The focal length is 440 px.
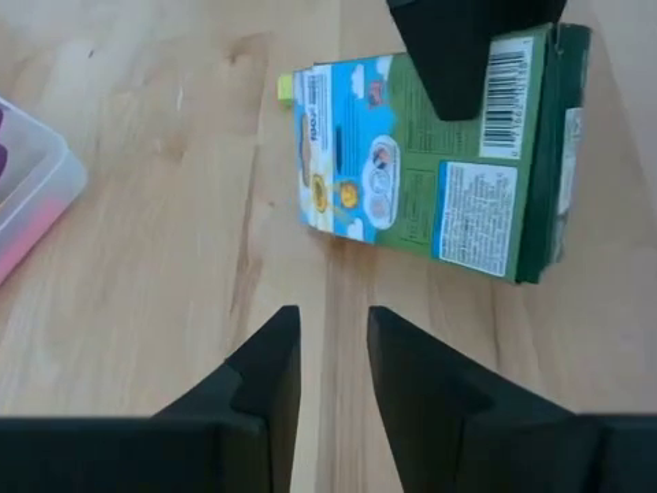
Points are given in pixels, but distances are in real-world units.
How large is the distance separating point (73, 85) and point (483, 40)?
1.048 ft

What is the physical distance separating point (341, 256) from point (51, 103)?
26.9cm

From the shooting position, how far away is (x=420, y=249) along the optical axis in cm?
15.9

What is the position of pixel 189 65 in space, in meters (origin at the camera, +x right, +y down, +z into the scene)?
(-0.099, -0.129, 0.308)

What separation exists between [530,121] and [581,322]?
9.9cm

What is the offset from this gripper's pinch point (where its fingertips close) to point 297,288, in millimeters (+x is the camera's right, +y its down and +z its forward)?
(-17, 0, 106)

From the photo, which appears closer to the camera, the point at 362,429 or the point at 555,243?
the point at 555,243

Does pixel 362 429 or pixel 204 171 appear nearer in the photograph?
pixel 362 429

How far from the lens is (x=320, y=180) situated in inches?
7.52

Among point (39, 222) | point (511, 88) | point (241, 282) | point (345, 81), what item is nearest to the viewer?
point (511, 88)

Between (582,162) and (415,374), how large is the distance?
18.6 centimetres

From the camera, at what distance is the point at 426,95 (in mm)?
146

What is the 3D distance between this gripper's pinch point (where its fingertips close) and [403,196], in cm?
6.8

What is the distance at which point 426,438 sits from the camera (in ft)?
0.233

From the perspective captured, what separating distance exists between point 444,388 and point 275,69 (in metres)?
0.265

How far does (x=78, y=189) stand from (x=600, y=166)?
287 mm

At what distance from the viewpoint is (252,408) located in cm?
5.9

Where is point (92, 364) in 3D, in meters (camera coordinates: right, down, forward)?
(-0.122, 0.061, 0.219)

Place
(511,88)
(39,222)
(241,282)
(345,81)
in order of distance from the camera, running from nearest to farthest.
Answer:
(511,88)
(345,81)
(241,282)
(39,222)

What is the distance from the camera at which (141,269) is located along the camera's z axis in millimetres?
239

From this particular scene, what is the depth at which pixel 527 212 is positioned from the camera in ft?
0.437

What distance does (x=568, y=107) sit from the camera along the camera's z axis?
12.8 centimetres

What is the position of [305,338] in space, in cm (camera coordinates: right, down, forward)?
(-1.1, 4.3, 20.4)

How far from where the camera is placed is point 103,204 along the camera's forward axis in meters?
0.266

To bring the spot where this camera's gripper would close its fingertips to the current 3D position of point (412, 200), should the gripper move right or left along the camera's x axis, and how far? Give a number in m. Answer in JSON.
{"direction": "right", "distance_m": 0.027}

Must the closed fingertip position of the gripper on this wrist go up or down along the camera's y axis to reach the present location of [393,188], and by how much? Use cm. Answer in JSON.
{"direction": "up", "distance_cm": 4.1}
